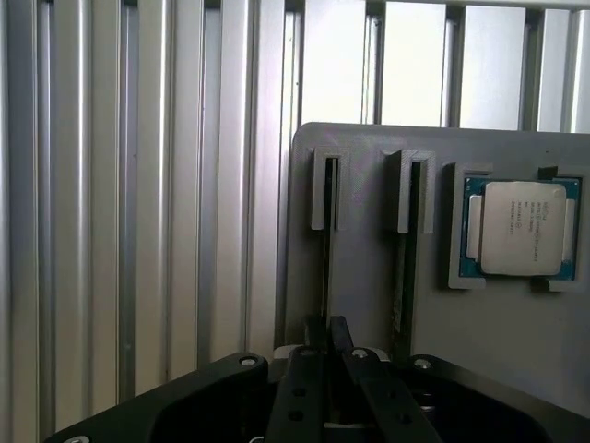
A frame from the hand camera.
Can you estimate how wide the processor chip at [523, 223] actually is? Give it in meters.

0.038m

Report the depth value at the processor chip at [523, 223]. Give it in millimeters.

161mm

